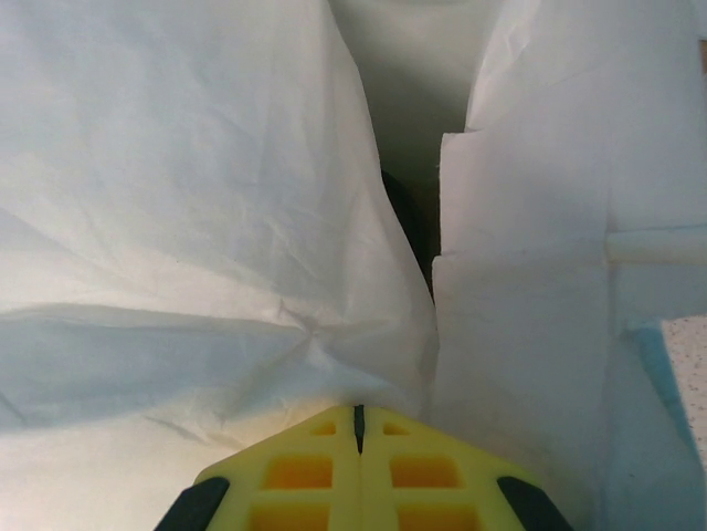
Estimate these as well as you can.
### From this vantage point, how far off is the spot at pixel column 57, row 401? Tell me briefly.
Approximately 9.0 centimeters.

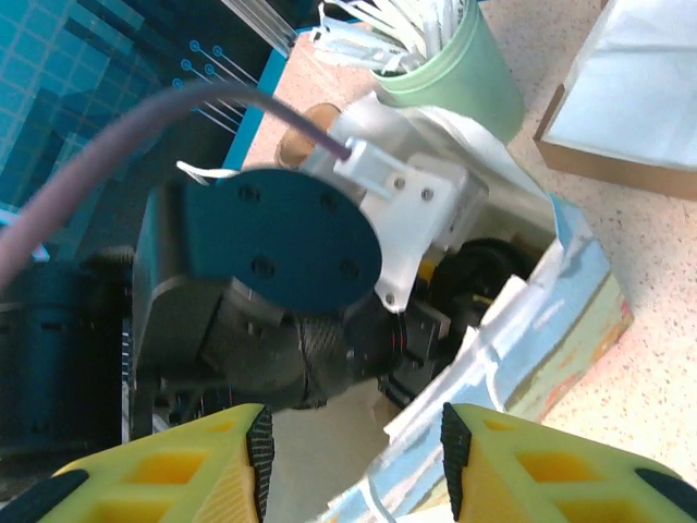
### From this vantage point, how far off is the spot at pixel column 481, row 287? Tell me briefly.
Approximately 28.0 centimeters.

